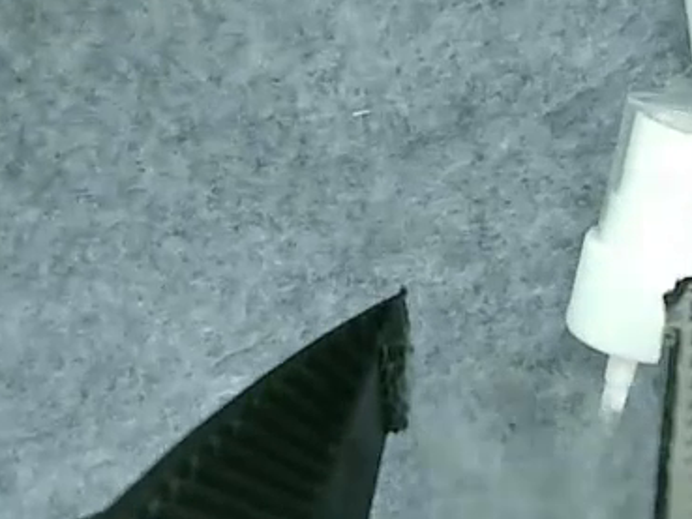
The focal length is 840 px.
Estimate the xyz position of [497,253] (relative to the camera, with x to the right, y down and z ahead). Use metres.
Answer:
(0.028, -0.001, 0.157)

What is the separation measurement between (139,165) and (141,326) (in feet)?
0.115

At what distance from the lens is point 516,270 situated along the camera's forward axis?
0.516 ft

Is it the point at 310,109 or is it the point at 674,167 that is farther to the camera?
the point at 310,109

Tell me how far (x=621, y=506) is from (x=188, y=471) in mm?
108

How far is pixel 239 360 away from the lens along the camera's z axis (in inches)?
7.02

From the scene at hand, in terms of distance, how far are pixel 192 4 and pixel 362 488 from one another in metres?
0.088

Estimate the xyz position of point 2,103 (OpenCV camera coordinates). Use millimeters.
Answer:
(-64, -30, 166)

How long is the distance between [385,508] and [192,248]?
0.069 metres

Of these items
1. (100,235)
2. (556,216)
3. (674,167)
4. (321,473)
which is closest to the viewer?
(321,473)

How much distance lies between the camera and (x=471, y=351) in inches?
6.54

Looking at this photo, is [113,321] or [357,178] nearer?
[357,178]

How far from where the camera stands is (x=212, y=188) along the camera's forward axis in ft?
0.537

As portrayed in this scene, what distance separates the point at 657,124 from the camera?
0.128 metres

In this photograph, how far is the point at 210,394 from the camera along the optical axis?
0.183m

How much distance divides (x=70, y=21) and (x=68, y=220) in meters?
0.039

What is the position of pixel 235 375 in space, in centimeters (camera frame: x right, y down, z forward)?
(-2.3, 2.4, 18.0)

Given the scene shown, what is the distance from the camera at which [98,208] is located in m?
0.171

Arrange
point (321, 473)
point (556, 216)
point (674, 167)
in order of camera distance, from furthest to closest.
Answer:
point (556, 216) → point (674, 167) → point (321, 473)

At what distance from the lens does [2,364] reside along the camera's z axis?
191mm

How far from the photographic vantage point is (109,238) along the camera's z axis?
17.3 cm

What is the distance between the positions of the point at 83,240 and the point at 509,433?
9.3cm

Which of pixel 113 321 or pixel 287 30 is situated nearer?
pixel 287 30
